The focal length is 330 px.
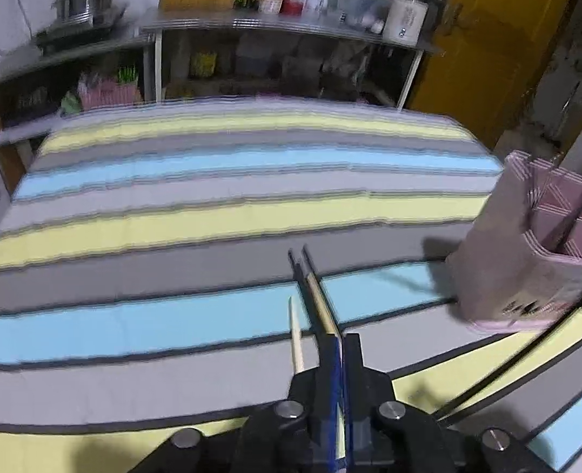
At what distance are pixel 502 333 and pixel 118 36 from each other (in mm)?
1249

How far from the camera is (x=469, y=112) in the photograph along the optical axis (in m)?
1.56

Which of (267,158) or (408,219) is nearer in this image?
(408,219)

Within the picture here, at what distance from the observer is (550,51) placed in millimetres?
2170

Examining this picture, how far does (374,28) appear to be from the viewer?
113.5 centimetres

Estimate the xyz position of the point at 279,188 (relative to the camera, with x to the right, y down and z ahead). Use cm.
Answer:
(-1.4, -5.4, 37.0)

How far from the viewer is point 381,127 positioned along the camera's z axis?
52.5 cm

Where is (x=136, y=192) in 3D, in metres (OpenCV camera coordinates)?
(-0.172, -0.050, 0.339)

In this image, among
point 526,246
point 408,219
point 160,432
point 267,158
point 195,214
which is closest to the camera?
point 160,432

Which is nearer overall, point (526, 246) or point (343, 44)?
point (526, 246)

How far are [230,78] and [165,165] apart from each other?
45.82 inches

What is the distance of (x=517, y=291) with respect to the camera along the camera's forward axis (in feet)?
0.75

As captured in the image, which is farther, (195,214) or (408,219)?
(408,219)

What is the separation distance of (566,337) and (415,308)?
0.20 m

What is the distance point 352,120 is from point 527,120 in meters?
3.46

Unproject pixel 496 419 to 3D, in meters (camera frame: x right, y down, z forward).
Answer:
(0.167, 0.153, 0.206)

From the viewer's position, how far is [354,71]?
1.47 meters

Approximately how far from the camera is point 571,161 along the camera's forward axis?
2139 millimetres

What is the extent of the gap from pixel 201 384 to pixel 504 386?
0.25 m

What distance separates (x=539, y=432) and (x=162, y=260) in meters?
0.38

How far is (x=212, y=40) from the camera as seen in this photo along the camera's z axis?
1.22 metres

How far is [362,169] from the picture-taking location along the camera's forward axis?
0.42 metres

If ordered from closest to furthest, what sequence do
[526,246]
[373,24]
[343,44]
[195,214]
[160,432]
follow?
[160,432] < [526,246] < [195,214] < [373,24] < [343,44]
